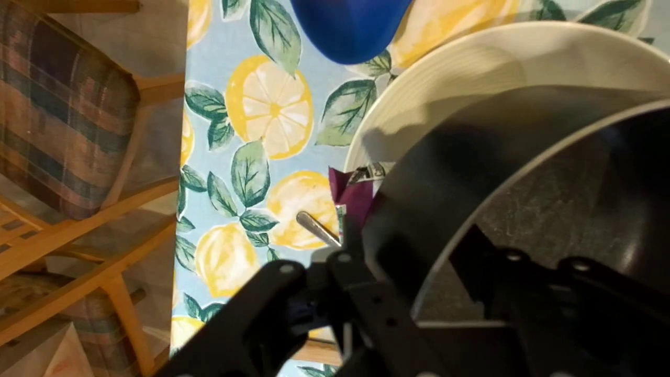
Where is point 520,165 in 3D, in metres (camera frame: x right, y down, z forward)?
(0.056, -0.008, 0.117)

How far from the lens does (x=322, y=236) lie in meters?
0.315

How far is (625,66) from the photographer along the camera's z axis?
203 mm

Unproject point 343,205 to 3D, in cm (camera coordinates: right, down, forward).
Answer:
(0.3, 0.7, 20.3)

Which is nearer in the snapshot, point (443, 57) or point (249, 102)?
point (443, 57)

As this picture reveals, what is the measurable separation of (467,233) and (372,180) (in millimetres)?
68

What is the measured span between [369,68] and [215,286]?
25.6 centimetres

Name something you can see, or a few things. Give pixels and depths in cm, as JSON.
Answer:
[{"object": "off-white plate", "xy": [461, 68], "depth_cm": 22.7}]

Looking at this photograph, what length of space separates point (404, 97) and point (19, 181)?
1026 mm

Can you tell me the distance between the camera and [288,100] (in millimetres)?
287

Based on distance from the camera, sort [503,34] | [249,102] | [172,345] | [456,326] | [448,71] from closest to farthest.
1. [456,326]
2. [503,34]
3. [448,71]
4. [249,102]
5. [172,345]

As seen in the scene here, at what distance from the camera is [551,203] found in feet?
0.745

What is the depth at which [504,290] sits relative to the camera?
103mm

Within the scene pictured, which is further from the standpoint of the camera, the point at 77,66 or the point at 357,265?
the point at 77,66

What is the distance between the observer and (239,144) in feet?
1.028

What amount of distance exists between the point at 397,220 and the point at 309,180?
0.158m

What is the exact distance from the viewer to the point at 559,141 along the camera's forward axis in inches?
4.51

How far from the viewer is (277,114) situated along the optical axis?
0.963 ft
